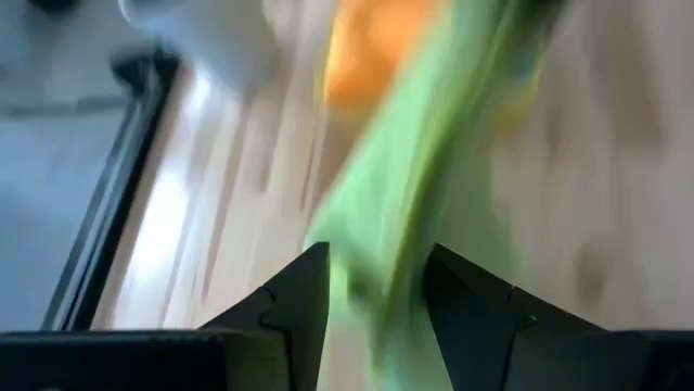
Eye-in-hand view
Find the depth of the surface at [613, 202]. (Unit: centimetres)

27.4 centimetres from the camera.

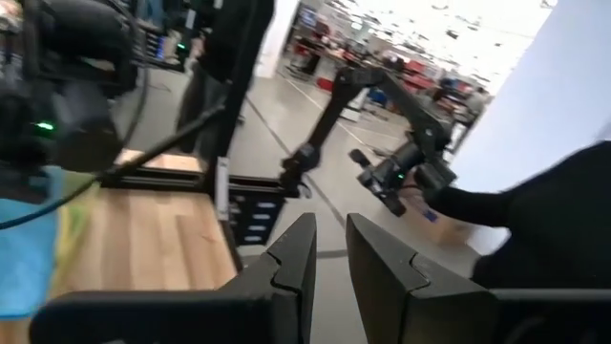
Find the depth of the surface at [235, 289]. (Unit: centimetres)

5.9 centimetres from the camera.

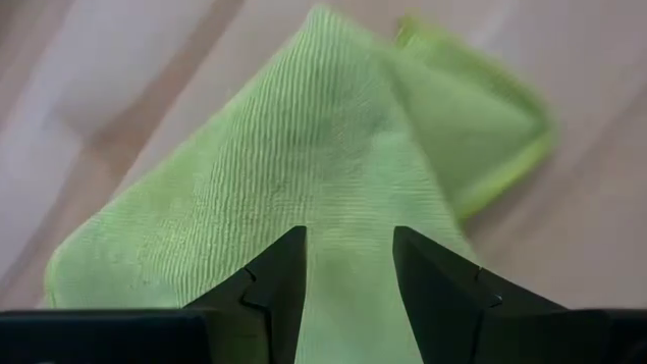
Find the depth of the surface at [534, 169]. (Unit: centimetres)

14.5 centimetres from the camera.

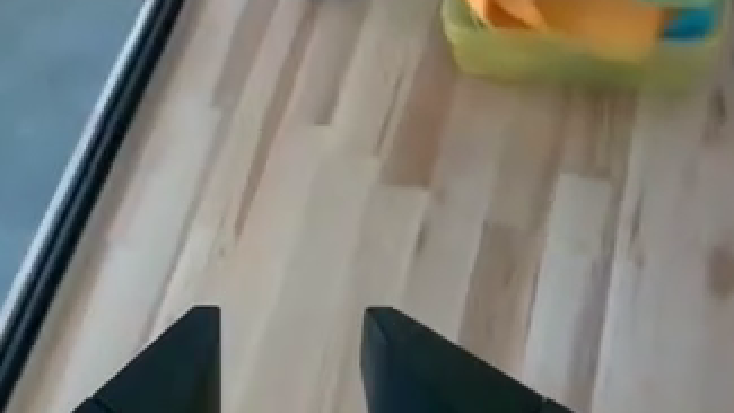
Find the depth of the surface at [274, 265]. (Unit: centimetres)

56.5 centimetres from the camera.

